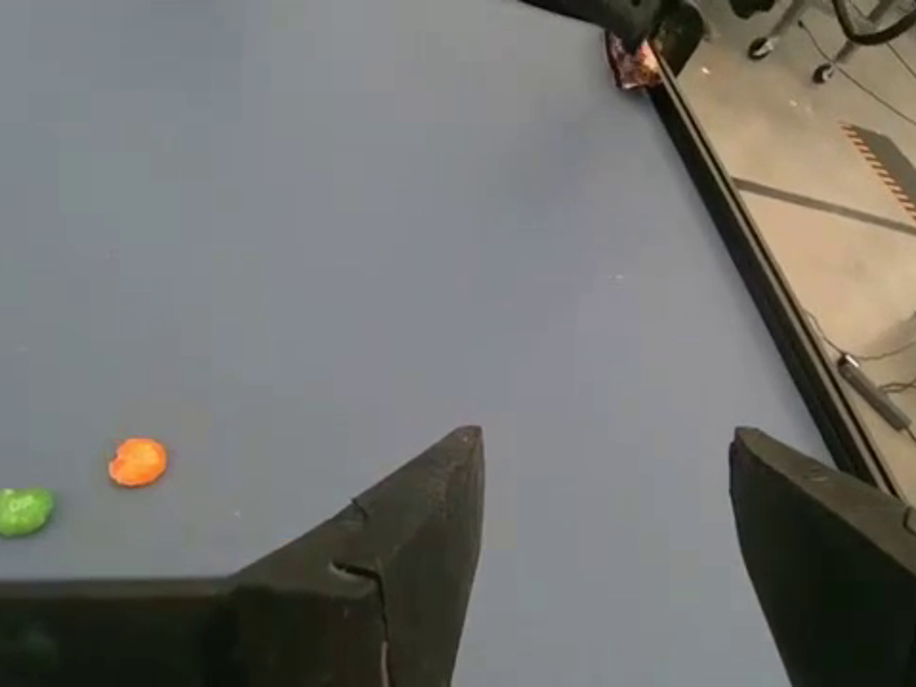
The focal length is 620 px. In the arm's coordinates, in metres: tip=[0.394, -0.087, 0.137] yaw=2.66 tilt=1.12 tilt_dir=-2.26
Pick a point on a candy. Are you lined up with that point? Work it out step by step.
Candy: pixel (20, 506)
Going straight down, the gripper lands at: (414, 656)
Error right in the picture ≈ -0.124 m
Error up in the picture ≈ 0.024 m
Picture right, in the arm's axes = (cos(yaw), sin(yaw)) = (cos(2.66), sin(2.66)) = (-0.886, 0.463)
Picture up, in the arm's axes = (-sin(yaw), cos(yaw)) = (-0.463, -0.886)
Move = error right × picture right + error up × picture up = -0.124 × (-0.886, 0.463) + 0.024 × (-0.463, -0.886) = (0.099, -0.079) m
Goal = tip + move = (0.394, -0.087) + (0.099, -0.079) = (0.493, -0.166) m
Distance to move = √(0.099² + (-0.079)²) = 0.127 m
Lined up (within 0.02 m)? 0.127 ≥ 0.02, so no
